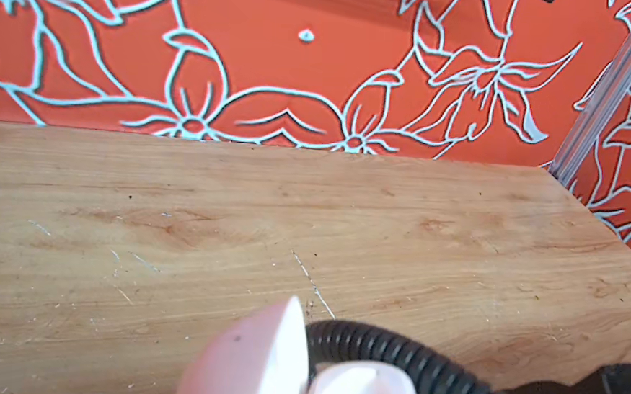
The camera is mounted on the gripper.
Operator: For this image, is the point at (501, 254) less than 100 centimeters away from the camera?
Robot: yes
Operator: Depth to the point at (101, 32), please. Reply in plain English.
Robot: It's roughly 50.8 centimeters from the lens.
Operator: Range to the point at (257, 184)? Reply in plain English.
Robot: That's 56.1 centimeters.
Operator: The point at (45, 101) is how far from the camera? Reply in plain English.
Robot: The point at (45, 101) sits about 52.9 centimeters away.
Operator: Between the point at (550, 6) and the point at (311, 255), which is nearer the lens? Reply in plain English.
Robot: Closer: the point at (311, 255)
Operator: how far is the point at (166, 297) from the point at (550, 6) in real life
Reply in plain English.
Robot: 65.4 centimeters or so.
